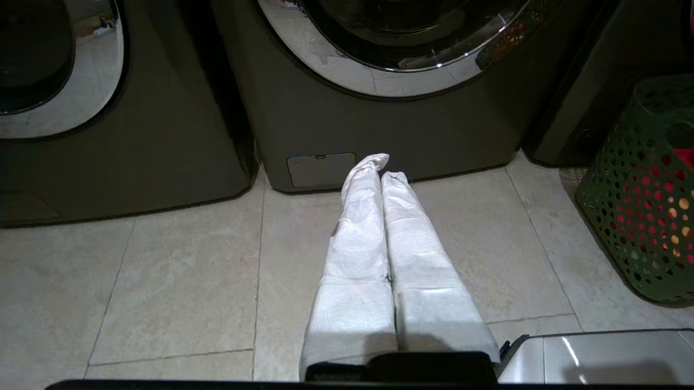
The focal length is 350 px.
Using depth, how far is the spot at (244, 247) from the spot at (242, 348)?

25 cm

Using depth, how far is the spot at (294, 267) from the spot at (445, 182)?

49 cm

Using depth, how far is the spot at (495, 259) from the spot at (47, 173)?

108 cm

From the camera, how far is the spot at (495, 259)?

86 cm

